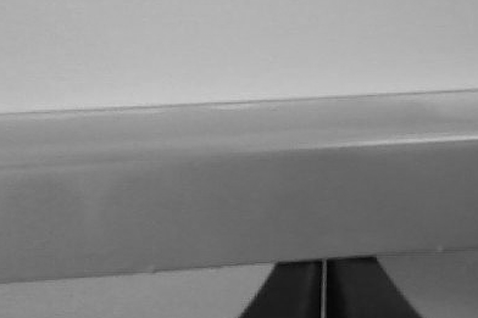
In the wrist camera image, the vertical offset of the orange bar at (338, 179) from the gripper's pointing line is 1.0 inches up.
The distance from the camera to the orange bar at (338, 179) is 4.0 inches.
